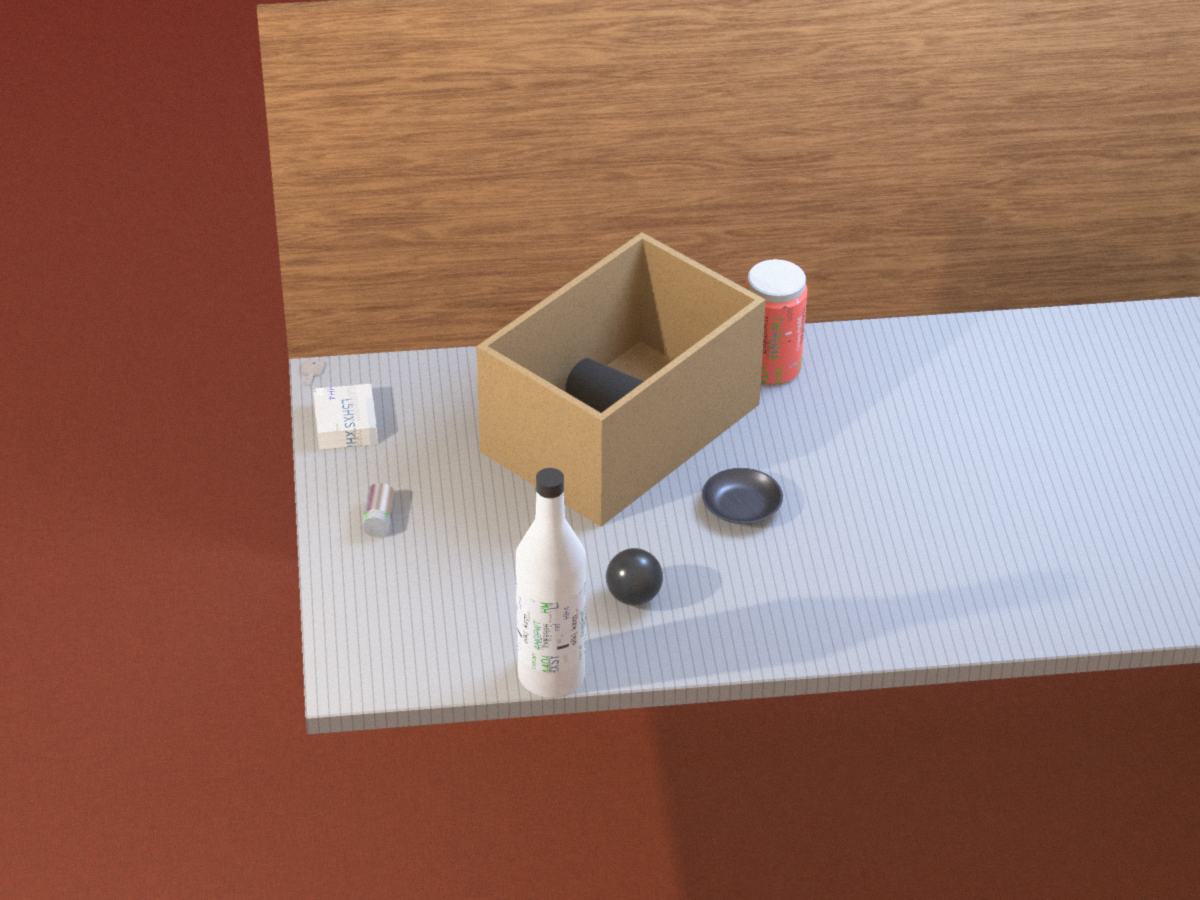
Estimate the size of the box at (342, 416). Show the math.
Real size ~ 7.1 cm
Opposite edges: (316, 419), (374, 413)
Apparent size = sqrt((374 - 316)**2 + (419 - 413)**2) = 58 px
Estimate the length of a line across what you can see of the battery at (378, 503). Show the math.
Real size ~ 6.7 cm
Opposite edges: (374, 536), (382, 483)
Apparent size = sqrt((382 - 374)**2 + (536 - 483)**2) = 54 px
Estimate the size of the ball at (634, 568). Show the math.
Real size ~ 6.6 cm
Opposite edges: (634, 548), (634, 605)
Apparent size = 605 - 548 = 57 px
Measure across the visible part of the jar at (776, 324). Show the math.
Real size ~ 15.9 cm
Opposite edges: (776, 260), (776, 383)
Apparent size = 383 - 260 = 123 px
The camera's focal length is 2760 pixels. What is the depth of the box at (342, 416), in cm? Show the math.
Distance from the camera = focal length * real size / apparent size = 2760 * 7.1 / 58 = 337.9 cm
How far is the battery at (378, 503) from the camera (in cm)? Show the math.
Distance from the camera = focal length * real size / apparent size = 2760 * 6.7 / 54 = 342.4 cm
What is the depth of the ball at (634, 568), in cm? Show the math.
Distance from the camera = focal length * real size / apparent size = 2760 * 6.6 / 57 = 319.6 cm
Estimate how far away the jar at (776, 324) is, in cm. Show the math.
Distance from the camera = focal length * real size / apparent size = 2760 * 15.9 / 123 = 356.8 cm
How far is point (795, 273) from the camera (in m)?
3.44
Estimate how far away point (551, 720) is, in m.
4.02
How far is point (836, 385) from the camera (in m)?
3.50
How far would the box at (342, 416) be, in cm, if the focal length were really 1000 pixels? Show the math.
Distance from the camera = focal length * real size / apparent size = 1000 * 7.1 / 58 = 122.4 cm
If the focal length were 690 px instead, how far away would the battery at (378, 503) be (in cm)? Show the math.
Distance from the camera = focal length * real size / apparent size = 690 * 6.7 / 54 = 85.6 cm
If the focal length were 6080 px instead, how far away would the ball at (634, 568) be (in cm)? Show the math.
Distance from the camera = focal length * real size / apparent size = 6080 * 6.6 / 57 = 704.0 cm
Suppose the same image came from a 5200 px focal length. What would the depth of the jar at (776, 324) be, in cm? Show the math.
Distance from the camera = focal length * real size / apparent size = 5200 * 15.9 / 123 = 672.2 cm
